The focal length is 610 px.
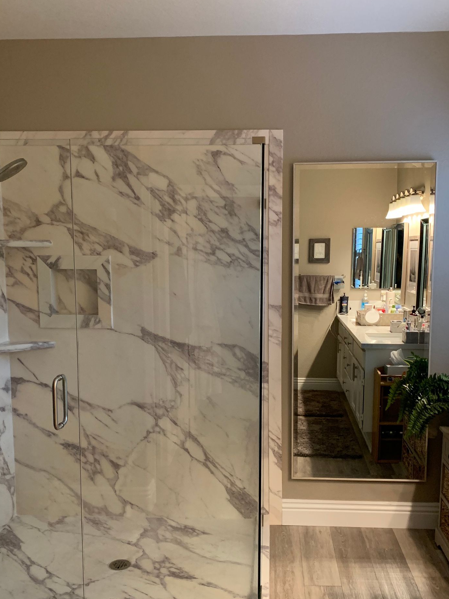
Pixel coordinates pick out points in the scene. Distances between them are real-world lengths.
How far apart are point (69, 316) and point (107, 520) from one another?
922 mm

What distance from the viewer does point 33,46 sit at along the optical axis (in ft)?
10.7

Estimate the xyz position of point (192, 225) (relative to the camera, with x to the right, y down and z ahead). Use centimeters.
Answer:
(-13, -31, 260)

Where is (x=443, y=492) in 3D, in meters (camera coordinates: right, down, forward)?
(1.11, 0.98, 3.01)

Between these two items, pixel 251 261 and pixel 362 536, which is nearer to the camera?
pixel 251 261

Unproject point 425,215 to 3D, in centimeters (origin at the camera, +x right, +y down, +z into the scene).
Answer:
(104, -43, 314)

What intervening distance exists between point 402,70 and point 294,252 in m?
1.06

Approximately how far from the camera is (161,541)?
2.65m

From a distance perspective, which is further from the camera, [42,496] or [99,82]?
[99,82]

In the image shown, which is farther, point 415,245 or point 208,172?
point 415,245

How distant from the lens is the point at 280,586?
8.86ft

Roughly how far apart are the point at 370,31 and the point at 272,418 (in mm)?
2051

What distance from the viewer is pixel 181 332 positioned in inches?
103

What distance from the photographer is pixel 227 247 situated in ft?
8.58

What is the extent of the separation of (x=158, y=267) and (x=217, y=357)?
46 cm

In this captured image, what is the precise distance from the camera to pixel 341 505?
3289 mm

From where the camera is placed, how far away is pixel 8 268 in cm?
266

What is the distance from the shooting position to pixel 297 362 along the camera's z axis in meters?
3.24

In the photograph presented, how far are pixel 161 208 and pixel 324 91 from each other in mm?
1192

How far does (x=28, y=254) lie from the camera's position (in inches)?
104

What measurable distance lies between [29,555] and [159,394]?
90 centimetres
